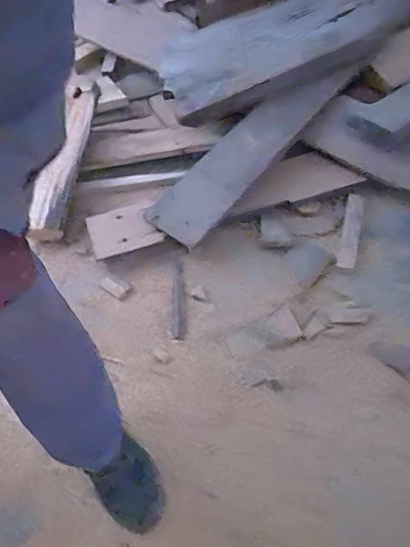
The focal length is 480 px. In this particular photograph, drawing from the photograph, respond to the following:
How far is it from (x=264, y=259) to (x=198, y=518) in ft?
1.88

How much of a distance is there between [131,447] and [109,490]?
8.3cm

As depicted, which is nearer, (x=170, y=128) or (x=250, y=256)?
(x=250, y=256)

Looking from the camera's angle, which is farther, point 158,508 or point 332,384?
point 332,384

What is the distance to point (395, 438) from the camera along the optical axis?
90.6 centimetres

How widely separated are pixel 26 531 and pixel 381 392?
2.323 feet

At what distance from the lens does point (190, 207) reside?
48.46 inches

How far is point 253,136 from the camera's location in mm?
1319

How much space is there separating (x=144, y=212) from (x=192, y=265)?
20.9 cm

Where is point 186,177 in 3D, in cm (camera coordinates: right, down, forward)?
(-5.0, -25.6, 128.7)

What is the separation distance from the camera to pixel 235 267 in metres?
1.17

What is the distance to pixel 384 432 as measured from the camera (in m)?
0.92

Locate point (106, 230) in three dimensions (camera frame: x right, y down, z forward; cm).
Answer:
(-25.3, -11.0, 123.6)

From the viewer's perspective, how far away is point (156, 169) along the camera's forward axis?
1.36 meters

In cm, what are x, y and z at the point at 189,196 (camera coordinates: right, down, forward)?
(-4.1, -20.0, 125.3)

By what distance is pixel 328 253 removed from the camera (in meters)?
1.19

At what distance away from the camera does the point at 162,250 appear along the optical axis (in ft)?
3.90

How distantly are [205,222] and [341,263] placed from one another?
34.4cm

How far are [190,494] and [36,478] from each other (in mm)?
298

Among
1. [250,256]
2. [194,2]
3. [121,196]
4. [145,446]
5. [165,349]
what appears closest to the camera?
[145,446]

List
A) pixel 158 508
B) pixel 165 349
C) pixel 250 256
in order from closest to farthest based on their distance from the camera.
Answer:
pixel 158 508 < pixel 165 349 < pixel 250 256

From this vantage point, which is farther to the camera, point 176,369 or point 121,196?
point 121,196

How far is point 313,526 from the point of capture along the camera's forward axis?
0.86 meters
